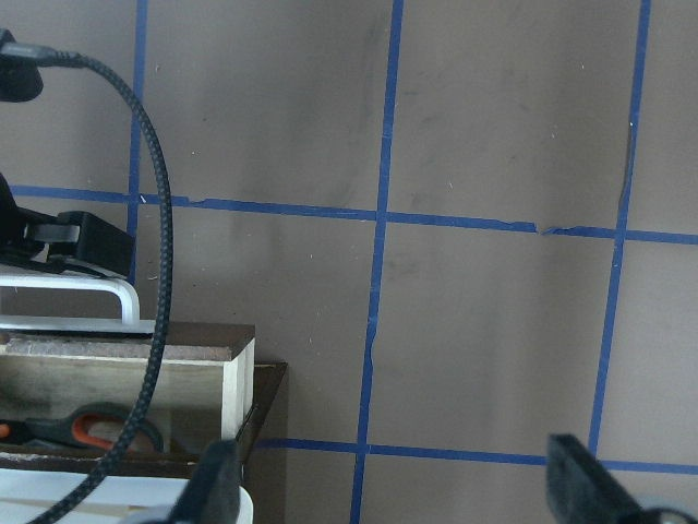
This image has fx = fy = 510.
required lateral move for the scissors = Left.
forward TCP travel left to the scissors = 21.5cm.
